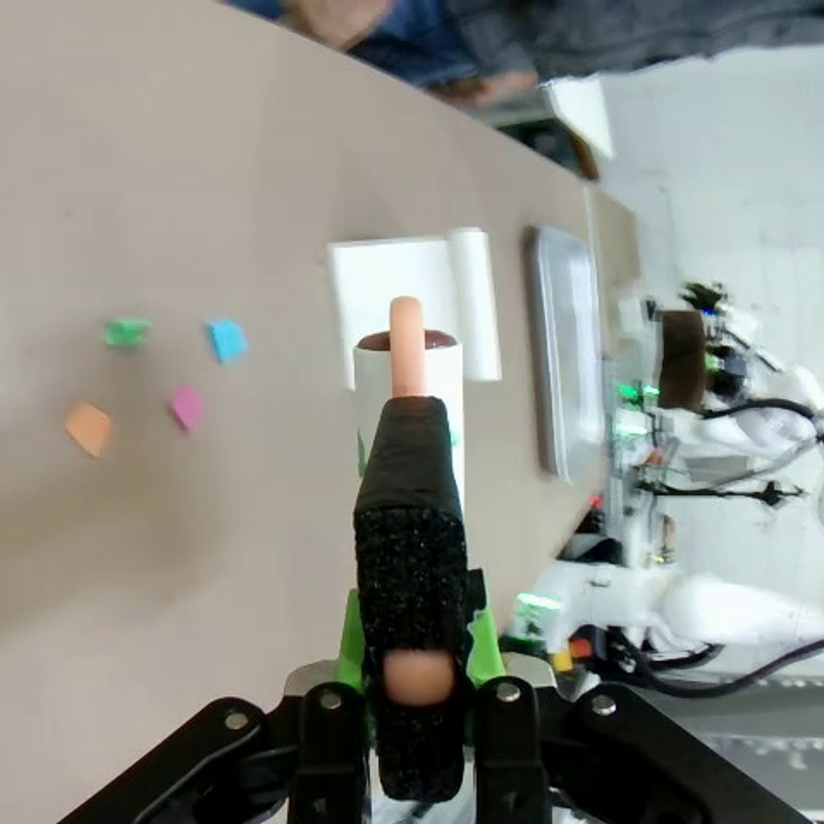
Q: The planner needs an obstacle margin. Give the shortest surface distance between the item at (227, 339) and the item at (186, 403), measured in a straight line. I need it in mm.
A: 26 millimeters
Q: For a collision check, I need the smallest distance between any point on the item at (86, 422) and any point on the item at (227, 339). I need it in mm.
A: 79 millimeters
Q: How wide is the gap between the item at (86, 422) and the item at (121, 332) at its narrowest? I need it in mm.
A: 30 millimeters
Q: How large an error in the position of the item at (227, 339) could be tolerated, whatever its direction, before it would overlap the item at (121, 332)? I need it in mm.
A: 44 millimeters
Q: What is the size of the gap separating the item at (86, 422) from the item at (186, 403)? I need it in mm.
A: 40 millimeters
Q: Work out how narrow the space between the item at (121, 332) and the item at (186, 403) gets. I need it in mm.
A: 33 millimeters
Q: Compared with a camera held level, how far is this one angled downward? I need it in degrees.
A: 29 deg
